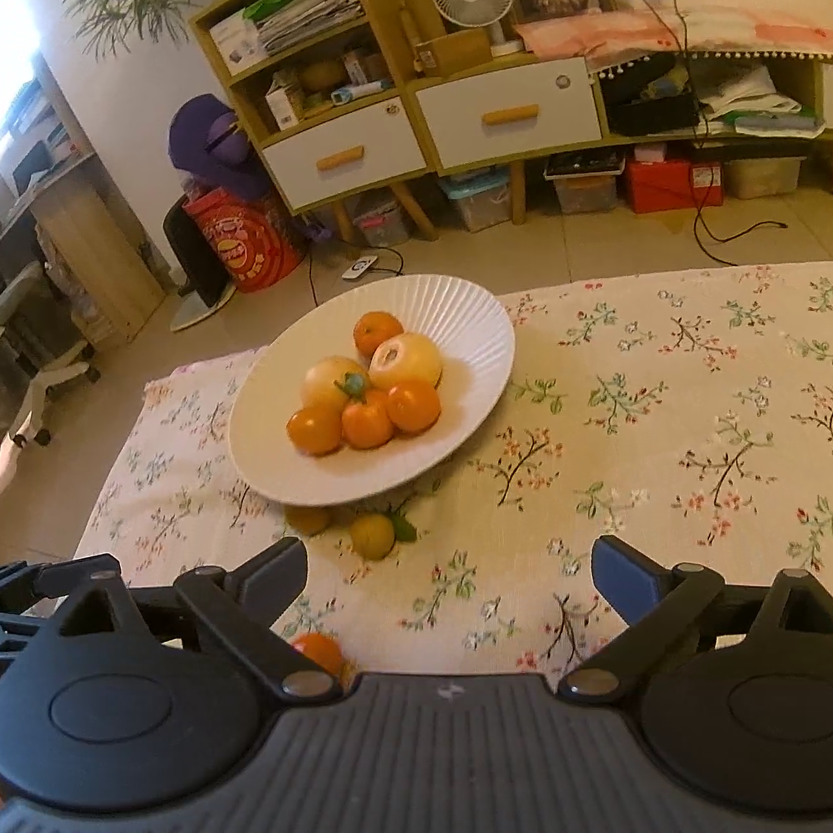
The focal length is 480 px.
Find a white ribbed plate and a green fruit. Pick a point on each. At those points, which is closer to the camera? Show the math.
White ribbed plate: at (465, 321), depth ≈ 33.6 cm
Green fruit: at (372, 532), depth ≈ 26.5 cm
Compare the depths: 26.5 < 33.6
Answer: green fruit
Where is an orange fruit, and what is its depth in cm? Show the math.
Location: (375, 327)
Edge pixels: (355, 345), (393, 315)
Apparent size = sqrt((393 - 355)^2 + (345 - 315)^2) = 48 px
Actual size ≈ 3.5 cm
Distance = focal length * actual size / apparent size = 480 * 3.5 / 48 = 35.0 cm
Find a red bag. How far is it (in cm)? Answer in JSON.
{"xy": [256, 242], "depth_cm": 121.5}
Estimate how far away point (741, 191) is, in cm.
89.3
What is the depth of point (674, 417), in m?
0.263
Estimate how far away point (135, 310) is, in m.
1.522
